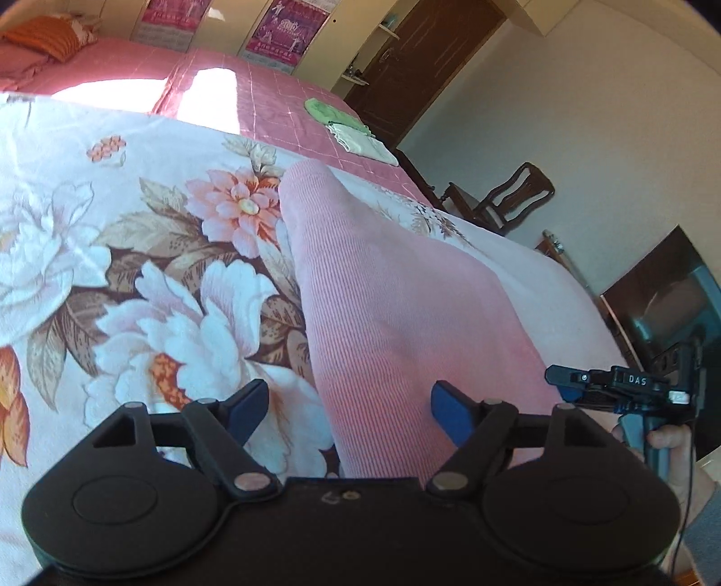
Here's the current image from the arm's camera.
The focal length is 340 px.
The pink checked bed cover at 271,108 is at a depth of 3 ft.
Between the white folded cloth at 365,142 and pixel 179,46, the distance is 5 ft.
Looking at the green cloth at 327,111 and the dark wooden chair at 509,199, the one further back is the dark wooden chair.
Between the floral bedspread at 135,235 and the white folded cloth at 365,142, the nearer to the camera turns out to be the floral bedspread.
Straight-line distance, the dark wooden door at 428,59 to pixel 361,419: 11 ft.
